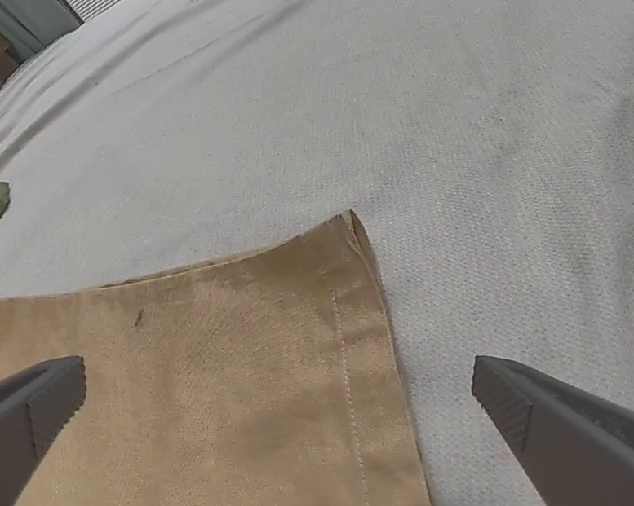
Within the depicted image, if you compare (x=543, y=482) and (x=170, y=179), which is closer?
(x=543, y=482)

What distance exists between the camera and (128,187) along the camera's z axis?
0.33 meters

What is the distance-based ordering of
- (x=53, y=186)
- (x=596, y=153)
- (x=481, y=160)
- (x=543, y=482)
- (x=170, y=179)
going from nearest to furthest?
1. (x=543, y=482)
2. (x=596, y=153)
3. (x=481, y=160)
4. (x=170, y=179)
5. (x=53, y=186)

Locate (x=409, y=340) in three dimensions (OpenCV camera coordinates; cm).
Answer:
(3.5, 3.4, 16.6)

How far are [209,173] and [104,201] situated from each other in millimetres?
120

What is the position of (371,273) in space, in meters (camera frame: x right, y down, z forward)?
(0.023, 0.009, 0.183)

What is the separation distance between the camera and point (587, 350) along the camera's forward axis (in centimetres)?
13.2

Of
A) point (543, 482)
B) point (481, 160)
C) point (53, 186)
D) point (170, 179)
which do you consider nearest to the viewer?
point (543, 482)

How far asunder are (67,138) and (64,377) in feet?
1.63

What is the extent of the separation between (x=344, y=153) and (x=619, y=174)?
0.14 metres

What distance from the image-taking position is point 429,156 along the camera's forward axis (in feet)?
0.69

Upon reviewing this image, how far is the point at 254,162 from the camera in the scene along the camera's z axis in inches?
10.73

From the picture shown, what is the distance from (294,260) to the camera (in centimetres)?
20.2

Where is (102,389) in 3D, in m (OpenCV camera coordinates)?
(-0.115, 0.080, 0.218)

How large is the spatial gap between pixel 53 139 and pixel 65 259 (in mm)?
279

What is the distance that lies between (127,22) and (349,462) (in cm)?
87.3

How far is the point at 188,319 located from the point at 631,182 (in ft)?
0.70

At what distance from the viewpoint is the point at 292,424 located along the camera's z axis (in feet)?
0.54

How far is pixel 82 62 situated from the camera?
0.69m

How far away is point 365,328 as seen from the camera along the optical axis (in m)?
0.17

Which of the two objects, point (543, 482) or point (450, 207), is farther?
point (450, 207)

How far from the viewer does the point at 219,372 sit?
194 mm

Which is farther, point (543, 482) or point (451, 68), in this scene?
point (451, 68)
